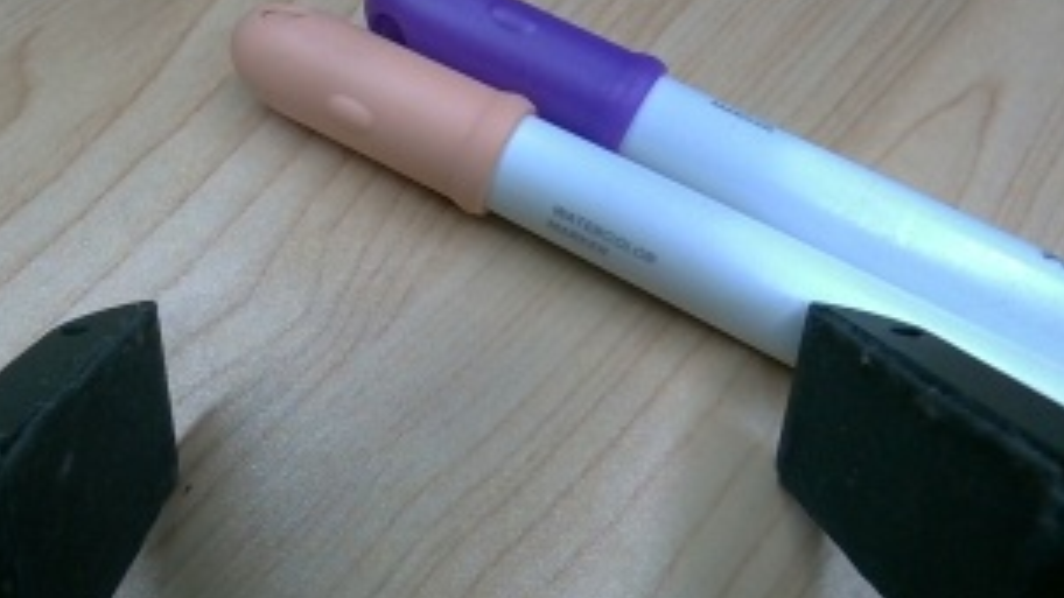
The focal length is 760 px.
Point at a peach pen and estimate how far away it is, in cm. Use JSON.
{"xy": [383, 96], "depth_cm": 10.7}
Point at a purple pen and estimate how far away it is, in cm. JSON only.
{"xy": [523, 43], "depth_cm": 11.1}
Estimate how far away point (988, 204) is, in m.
0.119
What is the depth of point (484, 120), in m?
0.104
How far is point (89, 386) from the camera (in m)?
0.068
